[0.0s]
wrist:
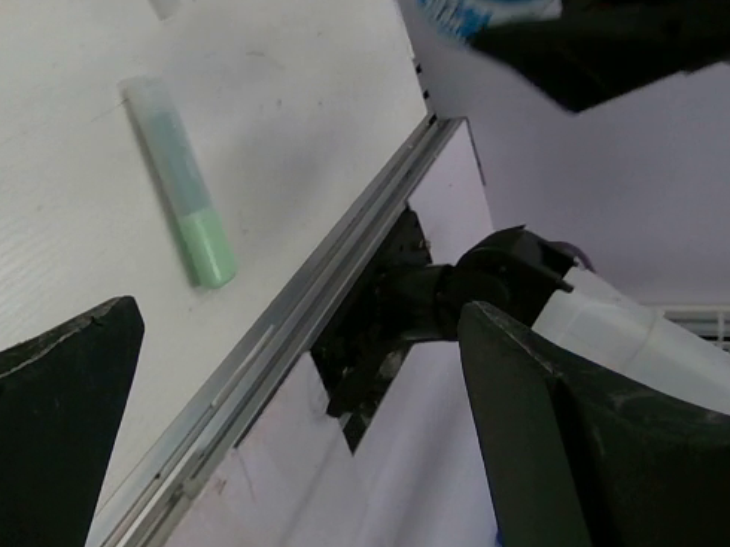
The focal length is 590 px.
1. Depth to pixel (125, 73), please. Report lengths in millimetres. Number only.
290
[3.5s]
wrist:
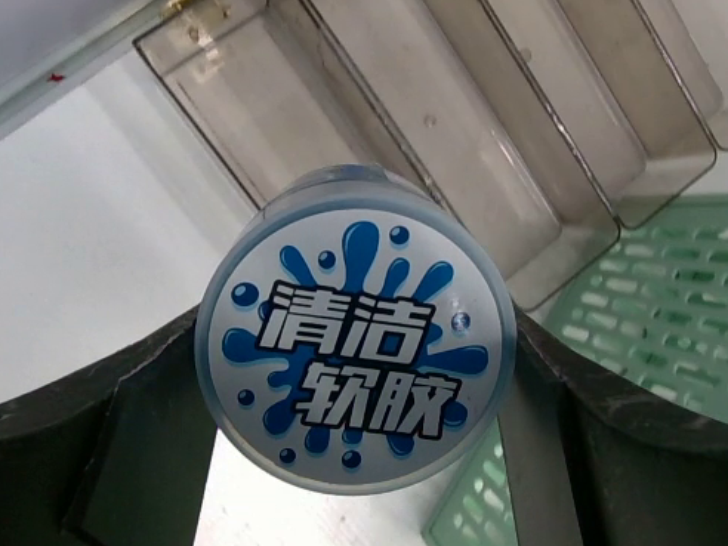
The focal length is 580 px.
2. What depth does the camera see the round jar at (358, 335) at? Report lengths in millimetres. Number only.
114
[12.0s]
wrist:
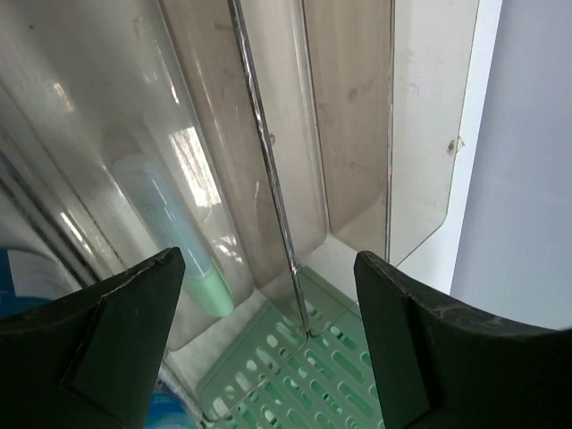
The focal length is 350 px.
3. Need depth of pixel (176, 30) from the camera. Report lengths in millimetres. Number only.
153
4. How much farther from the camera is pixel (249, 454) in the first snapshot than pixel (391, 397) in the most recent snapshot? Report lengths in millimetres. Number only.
260
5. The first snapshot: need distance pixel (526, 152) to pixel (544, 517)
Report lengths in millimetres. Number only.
642
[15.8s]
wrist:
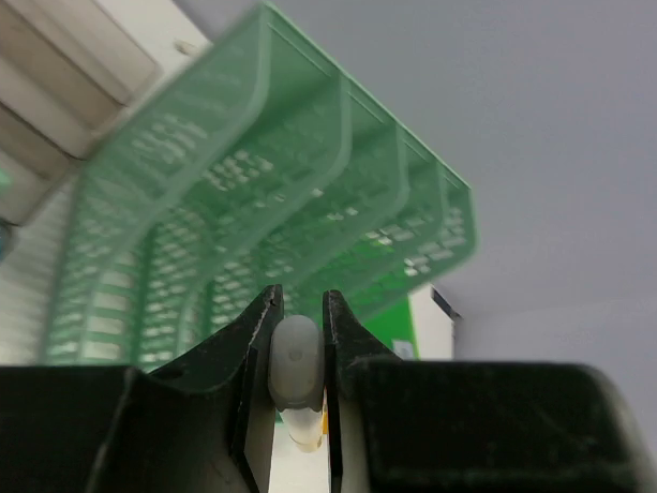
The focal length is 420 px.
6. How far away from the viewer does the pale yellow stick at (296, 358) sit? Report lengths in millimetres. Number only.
97
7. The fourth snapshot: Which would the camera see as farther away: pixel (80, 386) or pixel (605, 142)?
pixel (605, 142)
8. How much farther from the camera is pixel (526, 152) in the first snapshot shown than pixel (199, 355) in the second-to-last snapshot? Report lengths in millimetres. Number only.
433
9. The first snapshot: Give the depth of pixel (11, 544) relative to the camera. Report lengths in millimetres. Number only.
88
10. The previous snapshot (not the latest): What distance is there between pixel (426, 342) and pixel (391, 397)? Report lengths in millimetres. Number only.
34
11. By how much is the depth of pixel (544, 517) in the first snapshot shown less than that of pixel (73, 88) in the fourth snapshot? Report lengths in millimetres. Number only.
304
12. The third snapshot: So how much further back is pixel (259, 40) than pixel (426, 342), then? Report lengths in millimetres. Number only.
107
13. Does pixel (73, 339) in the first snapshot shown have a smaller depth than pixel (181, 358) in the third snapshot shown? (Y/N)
Y
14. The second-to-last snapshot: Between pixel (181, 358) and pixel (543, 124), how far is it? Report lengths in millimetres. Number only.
410
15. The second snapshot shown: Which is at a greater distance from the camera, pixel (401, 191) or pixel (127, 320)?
pixel (127, 320)
